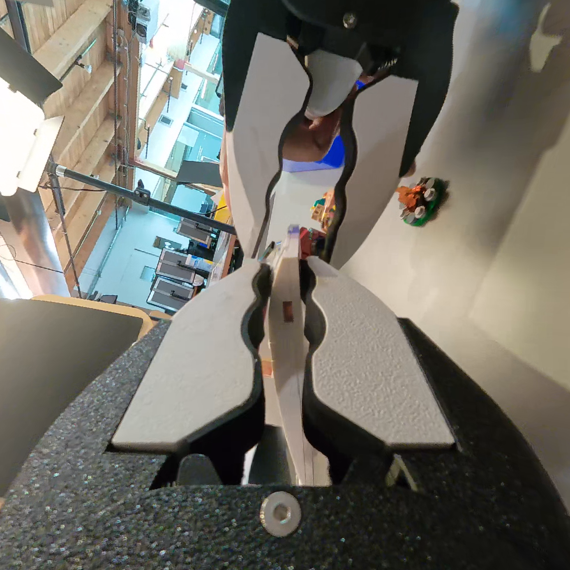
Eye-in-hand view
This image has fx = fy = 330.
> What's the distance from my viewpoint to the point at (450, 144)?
0.211 meters, roughly.
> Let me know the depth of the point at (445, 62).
About 0.144 meters from the camera.
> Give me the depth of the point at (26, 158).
It's about 0.713 meters away.
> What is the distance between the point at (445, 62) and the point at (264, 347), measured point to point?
They're about 0.218 meters apart.
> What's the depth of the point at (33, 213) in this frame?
Its depth is about 3.441 meters.
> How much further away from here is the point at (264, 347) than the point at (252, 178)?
My estimate is 0.132 meters.
